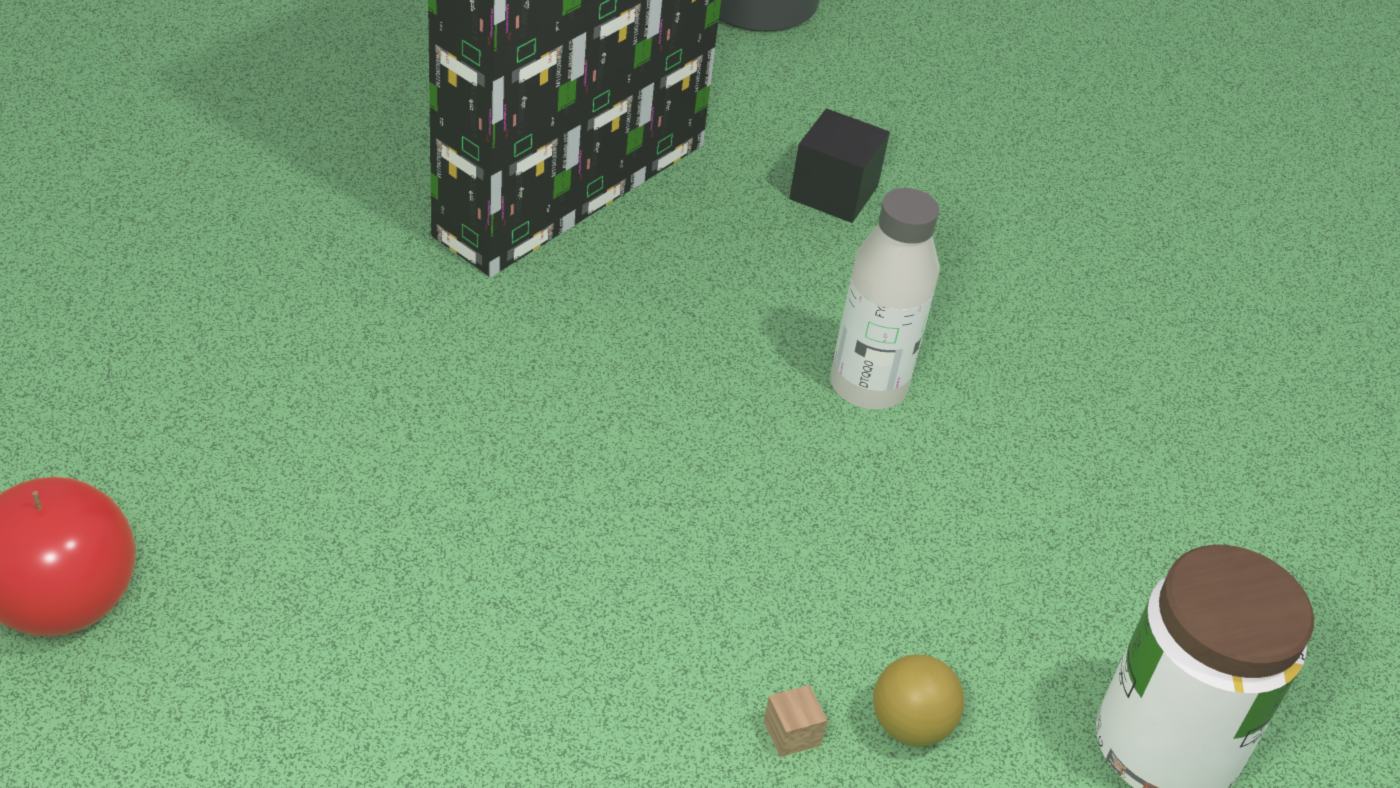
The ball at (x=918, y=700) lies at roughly 32 inches from the camera.
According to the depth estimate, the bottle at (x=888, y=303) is 37 inches from the camera.
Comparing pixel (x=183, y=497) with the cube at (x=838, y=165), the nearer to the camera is pixel (x=183, y=497).
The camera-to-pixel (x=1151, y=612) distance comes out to 31 inches.
